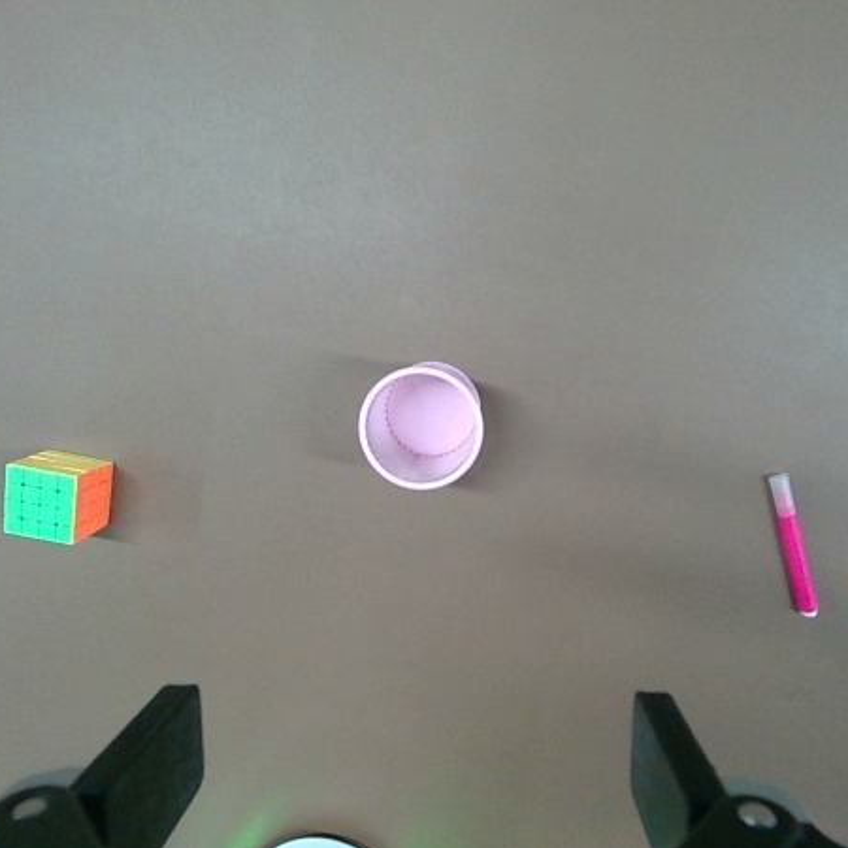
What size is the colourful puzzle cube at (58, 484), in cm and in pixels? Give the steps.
Real size ~ 8.0 cm
Edge pixels: (54, 541), (61, 450)
Size in the image = sqrt((61 - 54)**2 + (541 - 450)**2) = 91 px
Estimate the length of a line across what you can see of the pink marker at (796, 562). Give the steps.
Real size ~ 13.1 cm
Edge pixels: (776, 474), (810, 617)
Size in the image = sqrt((810 - 776)**2 + (617 - 474)**2) = 147 px
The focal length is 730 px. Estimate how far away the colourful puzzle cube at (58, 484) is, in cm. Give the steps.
Distance = focal length * real size / size in the image = 730 * 8.0 / 91 = 64.2 cm
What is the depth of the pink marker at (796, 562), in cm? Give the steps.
Distance = focal length * real size / size in the image = 730 * 13.1 / 147 = 65.1 cm
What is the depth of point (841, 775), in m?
0.674
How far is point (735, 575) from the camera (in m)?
0.641
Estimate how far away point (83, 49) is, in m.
0.578
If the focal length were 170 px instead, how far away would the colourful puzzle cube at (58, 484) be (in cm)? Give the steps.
Distance = focal length * real size / size in the image = 170 * 8.0 / 91 = 14.9 cm
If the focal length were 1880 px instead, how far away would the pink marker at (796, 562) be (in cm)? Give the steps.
Distance = focal length * real size / size in the image = 1880 * 13.1 / 147 = 167.5 cm
